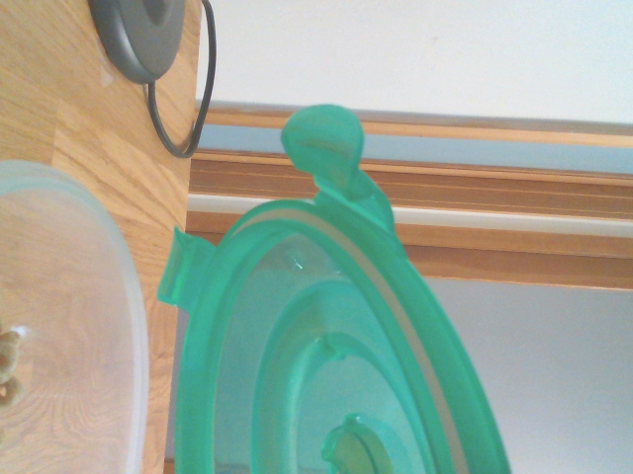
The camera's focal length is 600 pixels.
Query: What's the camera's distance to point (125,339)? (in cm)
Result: 40.7 cm.
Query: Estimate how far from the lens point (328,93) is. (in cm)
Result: 77.9 cm.
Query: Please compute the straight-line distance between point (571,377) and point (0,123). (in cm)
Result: 144.6 cm.
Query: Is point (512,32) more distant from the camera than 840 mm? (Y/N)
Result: N.
